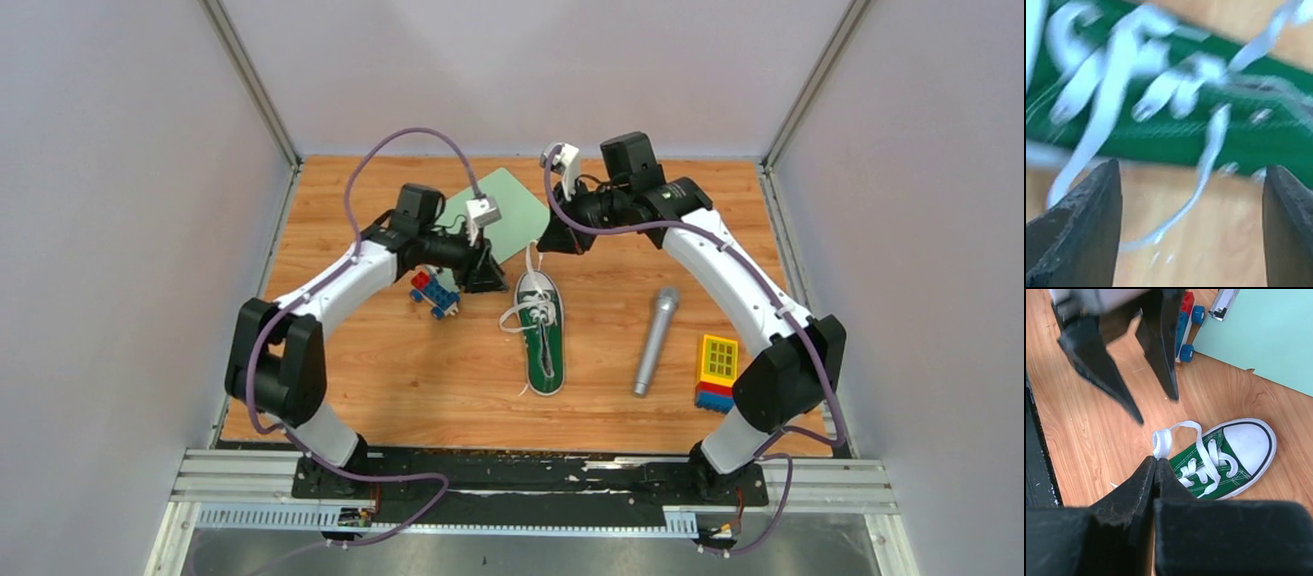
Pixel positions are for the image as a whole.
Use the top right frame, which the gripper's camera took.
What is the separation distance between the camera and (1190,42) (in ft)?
0.882

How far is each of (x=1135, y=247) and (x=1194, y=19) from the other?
13.0cm

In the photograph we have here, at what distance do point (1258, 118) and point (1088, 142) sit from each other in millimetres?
77

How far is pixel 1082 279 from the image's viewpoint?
3.93 inches

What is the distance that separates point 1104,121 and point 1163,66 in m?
0.035

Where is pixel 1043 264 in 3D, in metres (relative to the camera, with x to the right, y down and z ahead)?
(-0.018, 0.017, 0.086)

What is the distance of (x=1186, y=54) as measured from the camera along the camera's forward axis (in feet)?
0.858

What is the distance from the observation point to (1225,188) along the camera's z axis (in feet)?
1.039

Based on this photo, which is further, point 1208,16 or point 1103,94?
point 1208,16

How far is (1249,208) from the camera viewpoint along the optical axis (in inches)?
12.55

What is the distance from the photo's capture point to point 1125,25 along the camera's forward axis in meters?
0.265

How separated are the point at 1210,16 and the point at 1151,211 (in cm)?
11.6

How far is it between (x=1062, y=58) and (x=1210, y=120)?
2.76 inches

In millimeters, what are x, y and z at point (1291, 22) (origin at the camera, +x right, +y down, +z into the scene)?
(75, -74, 346)

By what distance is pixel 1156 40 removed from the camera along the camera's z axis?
10.34 inches

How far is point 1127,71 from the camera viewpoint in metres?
0.254

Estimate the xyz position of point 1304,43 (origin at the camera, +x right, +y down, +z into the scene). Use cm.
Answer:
(8.2, -6.1, 34.7)

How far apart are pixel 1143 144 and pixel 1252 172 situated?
2.17 inches

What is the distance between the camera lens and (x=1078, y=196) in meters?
0.120

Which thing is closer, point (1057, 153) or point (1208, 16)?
point (1057, 153)
